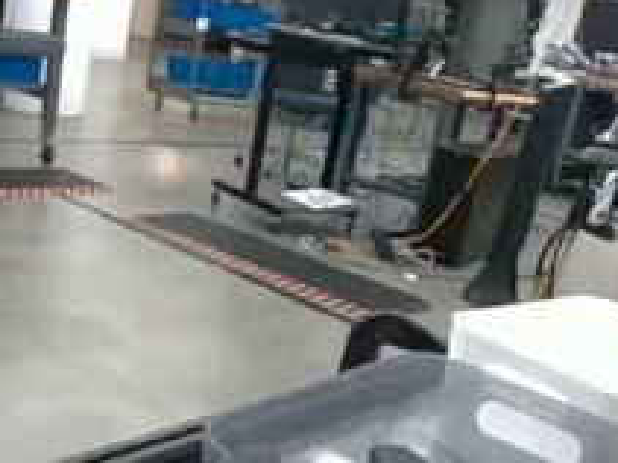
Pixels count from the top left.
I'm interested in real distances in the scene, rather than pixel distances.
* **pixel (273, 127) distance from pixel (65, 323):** 8.5 feet
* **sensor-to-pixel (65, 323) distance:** 9.8 feet
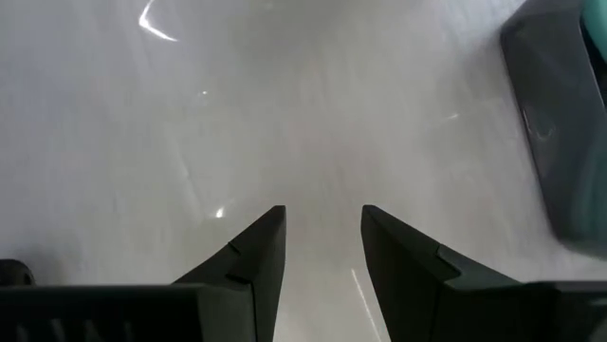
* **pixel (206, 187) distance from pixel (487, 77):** 0.7 feet
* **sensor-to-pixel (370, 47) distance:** 0.7 feet
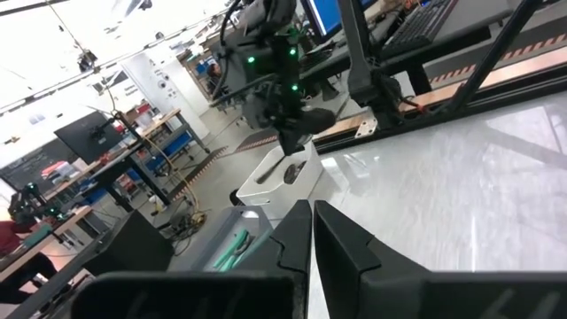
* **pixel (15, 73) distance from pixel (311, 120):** 17.3 feet
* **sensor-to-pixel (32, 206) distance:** 8.1 feet
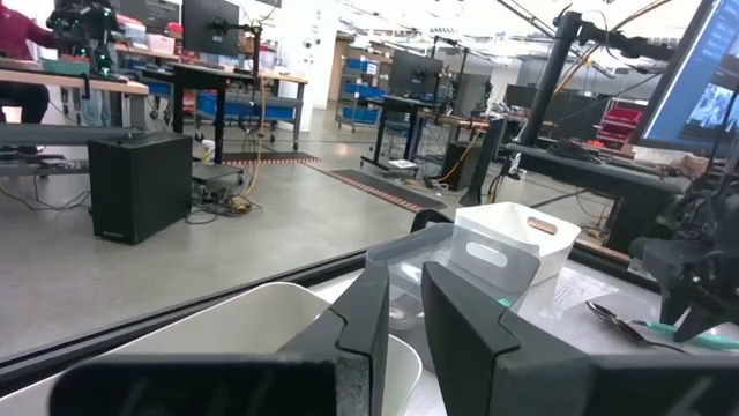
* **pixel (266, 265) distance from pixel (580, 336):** 6.4 feet
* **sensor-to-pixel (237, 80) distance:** 10.0 feet
